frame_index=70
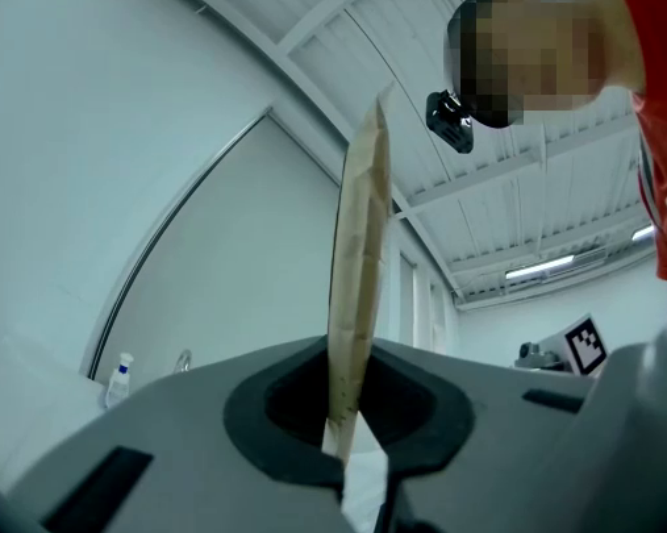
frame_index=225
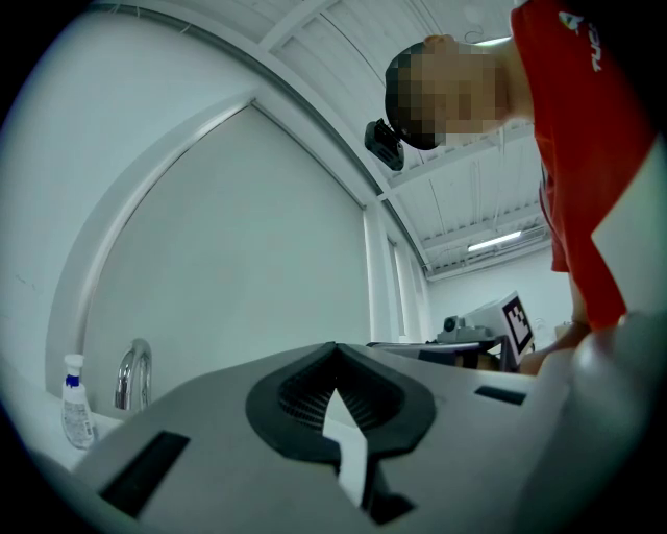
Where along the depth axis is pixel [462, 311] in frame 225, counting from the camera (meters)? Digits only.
3.23

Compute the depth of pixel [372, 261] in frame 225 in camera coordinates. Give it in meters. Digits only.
1.45

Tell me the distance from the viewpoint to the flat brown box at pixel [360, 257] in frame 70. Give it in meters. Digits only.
0.07

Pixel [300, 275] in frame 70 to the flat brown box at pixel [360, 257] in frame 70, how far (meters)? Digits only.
1.09

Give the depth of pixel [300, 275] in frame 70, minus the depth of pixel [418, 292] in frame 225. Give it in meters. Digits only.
-1.55

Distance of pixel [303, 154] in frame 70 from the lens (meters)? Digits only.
1.34

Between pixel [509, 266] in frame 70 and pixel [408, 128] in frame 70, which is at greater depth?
pixel [509, 266] in frame 70

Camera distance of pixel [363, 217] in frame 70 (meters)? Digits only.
0.07

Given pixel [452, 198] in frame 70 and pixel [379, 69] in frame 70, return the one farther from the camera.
pixel [452, 198] in frame 70

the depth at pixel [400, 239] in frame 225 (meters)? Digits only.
2.34

